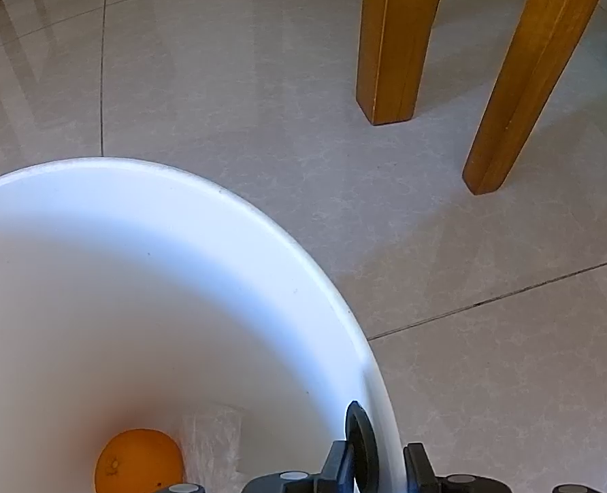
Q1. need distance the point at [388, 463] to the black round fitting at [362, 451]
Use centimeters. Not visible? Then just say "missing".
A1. Approx. 1.0 centimetres

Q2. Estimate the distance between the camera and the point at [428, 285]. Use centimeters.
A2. Approx. 47.8 centimetres

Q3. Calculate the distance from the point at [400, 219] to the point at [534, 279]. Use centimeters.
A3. Approx. 14.4 centimetres

